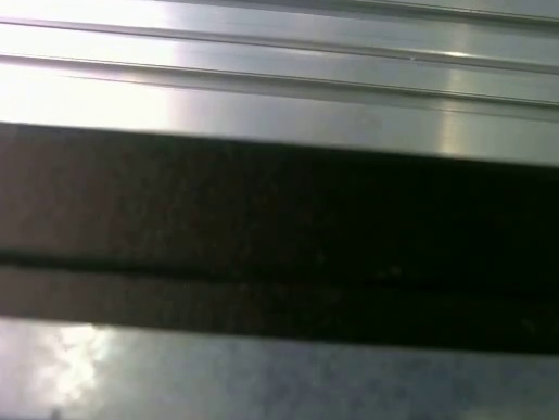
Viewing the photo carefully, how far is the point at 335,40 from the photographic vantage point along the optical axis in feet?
0.639

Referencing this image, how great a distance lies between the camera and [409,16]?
0.643 ft

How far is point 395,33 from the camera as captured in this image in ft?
0.641

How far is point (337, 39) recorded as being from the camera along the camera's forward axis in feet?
0.640

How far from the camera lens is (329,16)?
0.197 m

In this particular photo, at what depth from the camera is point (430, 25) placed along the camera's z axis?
0.642 feet
